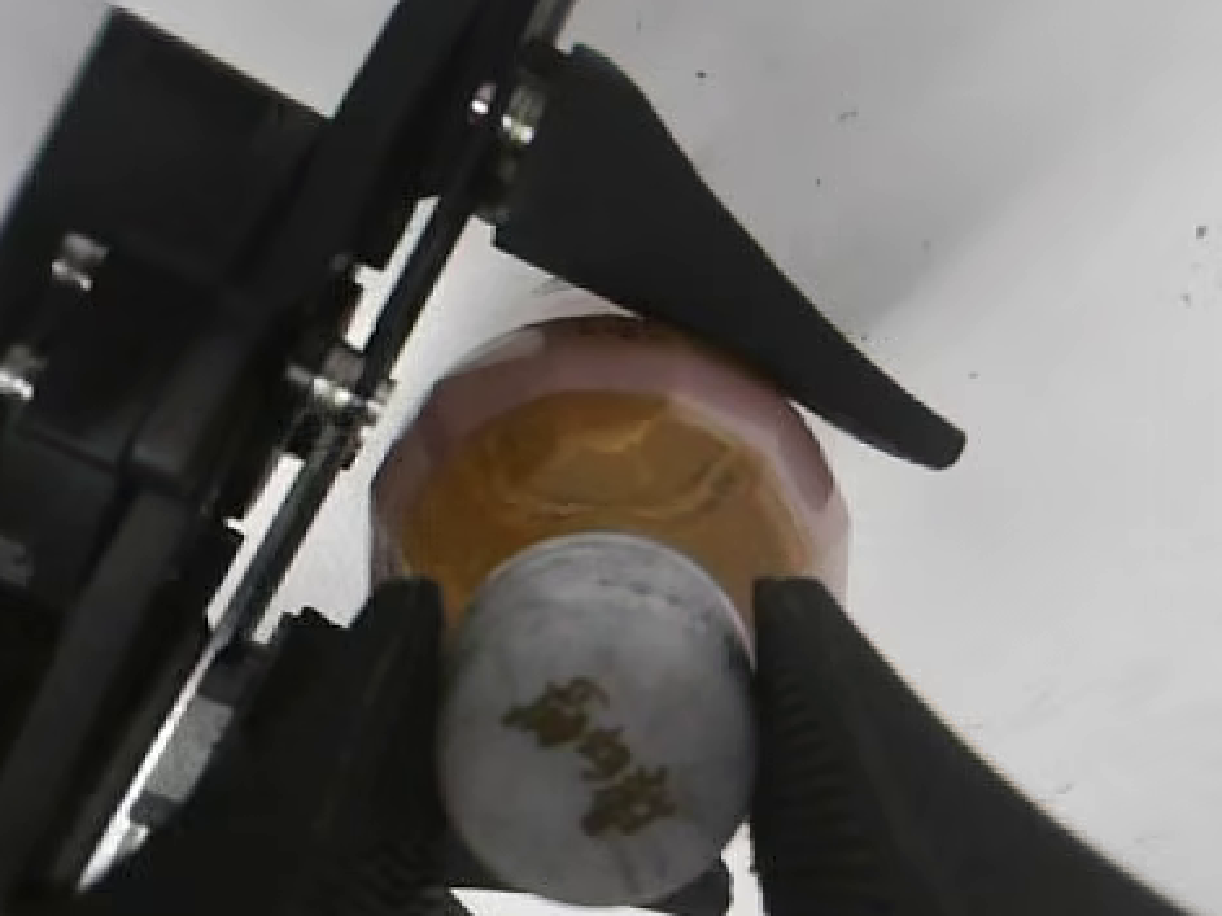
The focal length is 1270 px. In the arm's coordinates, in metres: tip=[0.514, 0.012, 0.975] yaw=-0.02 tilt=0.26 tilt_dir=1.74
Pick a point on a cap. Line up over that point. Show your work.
Cap: pixel (598, 738)
Spot straight below the gripper: (603, 680)
Gap right in the image: about 0.000 m
Gap up in the image: about 0.001 m
Image right, in the arm's axes = (cos(yaw), sin(yaw)) = (cos(-0.02), sin(-0.02)) = (1.000, -0.020)
Image up, in the arm's axes = (-sin(yaw), cos(yaw)) = (0.020, 1.000)
Move = gap right * image right + gap up * image up = 0.000 * (1.000, -0.020) + 0.001 * (0.020, 1.000) = (0.000, 0.001) m
Target = tip + move = (0.514, 0.012) + (0.000, 0.001) = (0.514, 0.013) m
Distance to move = sqrt(0.000^2 + 0.001^2) = 0.001 m
Lined up already (within 0.02 m)? 0.001 < 0.02, so yes
